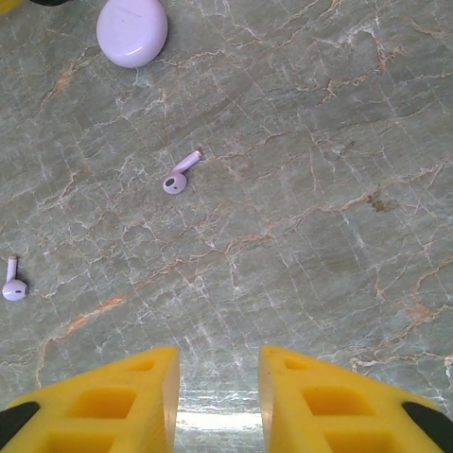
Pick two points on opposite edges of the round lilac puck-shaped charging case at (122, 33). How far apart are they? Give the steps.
Actual size ≈ 4.8 cm
Endpoints: (96, 33), (166, 33)
Apparent size = 166 − 96 = 70 px
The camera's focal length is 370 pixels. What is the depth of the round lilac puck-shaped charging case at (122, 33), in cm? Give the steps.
Distance = focal length × actual size ÷ apparent size = 370 × 4.8 ÷ 70 = 25.4 cm
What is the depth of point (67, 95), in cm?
27.4
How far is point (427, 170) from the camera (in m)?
0.202
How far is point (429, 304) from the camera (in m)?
0.200
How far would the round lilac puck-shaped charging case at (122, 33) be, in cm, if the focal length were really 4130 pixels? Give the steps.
Distance = focal length × actual size ÷ apparent size = 4130 × 4.8 ÷ 70 = 283.2 cm
